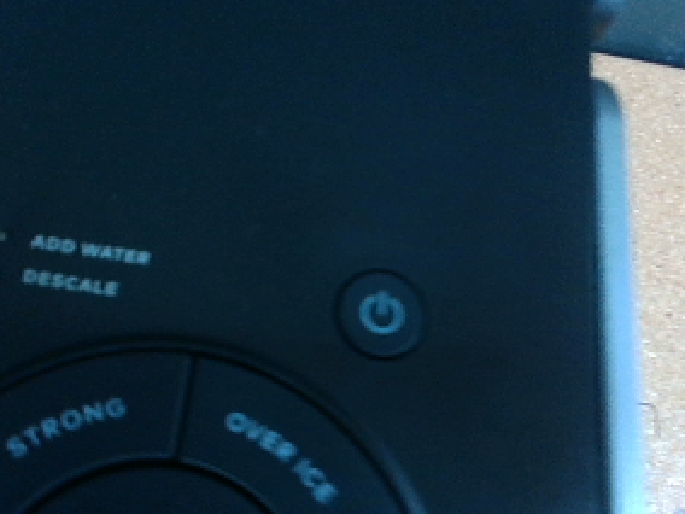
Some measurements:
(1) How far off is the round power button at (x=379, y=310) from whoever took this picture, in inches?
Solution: 3.9
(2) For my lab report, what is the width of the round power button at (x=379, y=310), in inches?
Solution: 0.5
